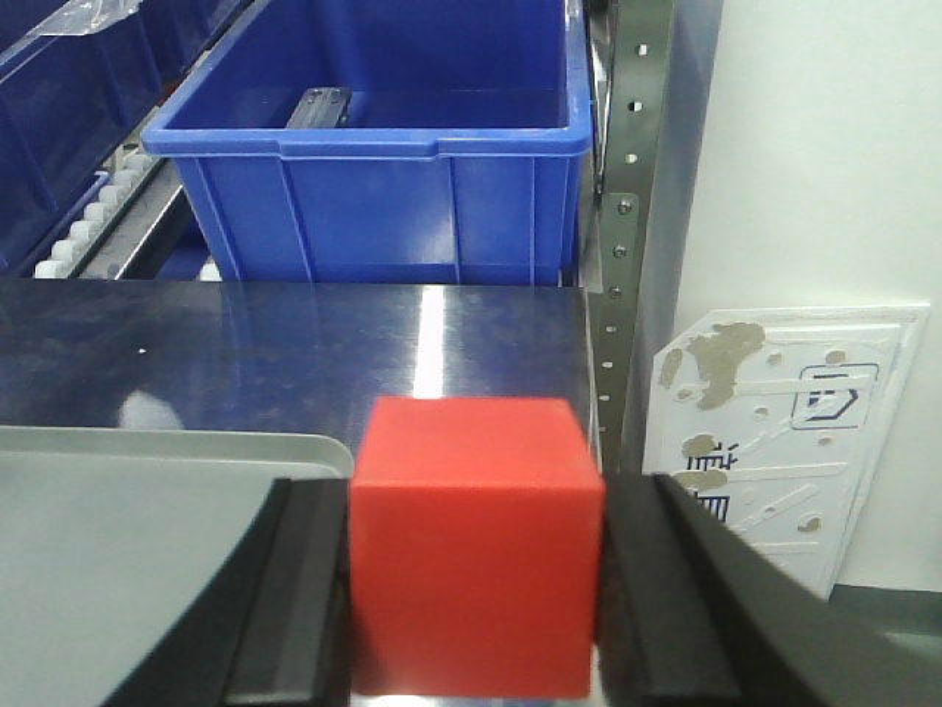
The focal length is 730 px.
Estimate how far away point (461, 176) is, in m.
0.572
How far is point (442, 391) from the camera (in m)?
0.515
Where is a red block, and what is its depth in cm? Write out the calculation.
Location: (479, 492)
Edges: (351, 545), (600, 549)
Apparent size = √((600 − 351)² + (549 − 545)²) = 249 px
Physical size ≈ 3.4 cm
Depth = focal length × physical size ÷ apparent size = 730 × 3.4 ÷ 249 = 10.0 cm
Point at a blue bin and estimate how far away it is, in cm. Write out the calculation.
Location: (446, 183)
Edges: (144, 142), (589, 142)
Apparent size = 589 − 144 = 445 px
Physical size ≈ 34.1 cm
Depth = focal length × physical size ÷ apparent size = 730 × 34.1 ÷ 445 = 55.9 cm
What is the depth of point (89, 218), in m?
0.796
